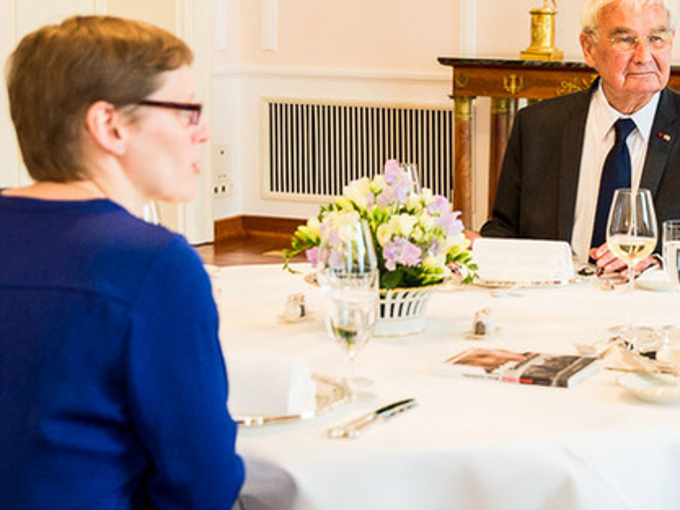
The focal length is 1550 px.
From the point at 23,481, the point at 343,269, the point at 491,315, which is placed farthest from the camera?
the point at 491,315

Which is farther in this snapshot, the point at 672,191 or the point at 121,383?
the point at 672,191

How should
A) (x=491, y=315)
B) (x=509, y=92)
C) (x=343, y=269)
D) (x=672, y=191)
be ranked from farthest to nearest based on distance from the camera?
1. (x=509, y=92)
2. (x=672, y=191)
3. (x=491, y=315)
4. (x=343, y=269)

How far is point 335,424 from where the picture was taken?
78.4 inches

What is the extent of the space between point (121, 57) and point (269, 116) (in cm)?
640

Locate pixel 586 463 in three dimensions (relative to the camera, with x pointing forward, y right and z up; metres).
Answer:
(1.88, 0.30, -0.26)

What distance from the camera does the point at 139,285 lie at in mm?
1724

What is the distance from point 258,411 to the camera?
2099 mm

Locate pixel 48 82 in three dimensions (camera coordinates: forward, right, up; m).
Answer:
(1.83, -0.33, 0.20)

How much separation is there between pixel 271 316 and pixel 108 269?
36.2 inches

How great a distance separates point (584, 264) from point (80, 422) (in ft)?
5.42

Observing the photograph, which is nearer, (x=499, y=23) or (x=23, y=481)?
(x=23, y=481)

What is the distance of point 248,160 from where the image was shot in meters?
8.29

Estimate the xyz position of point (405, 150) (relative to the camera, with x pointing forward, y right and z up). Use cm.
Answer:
(782, 33, 52)

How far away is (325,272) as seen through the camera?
2146mm

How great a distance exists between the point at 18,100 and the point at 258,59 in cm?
641

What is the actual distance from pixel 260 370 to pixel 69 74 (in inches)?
23.1

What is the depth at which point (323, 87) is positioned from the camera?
26.4 ft

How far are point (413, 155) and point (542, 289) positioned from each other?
5.00 m

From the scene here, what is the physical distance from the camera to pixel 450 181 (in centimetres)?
771

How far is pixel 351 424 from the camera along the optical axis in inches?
77.2

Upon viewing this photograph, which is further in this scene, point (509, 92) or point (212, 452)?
point (509, 92)

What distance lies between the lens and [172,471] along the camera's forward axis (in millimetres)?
1782
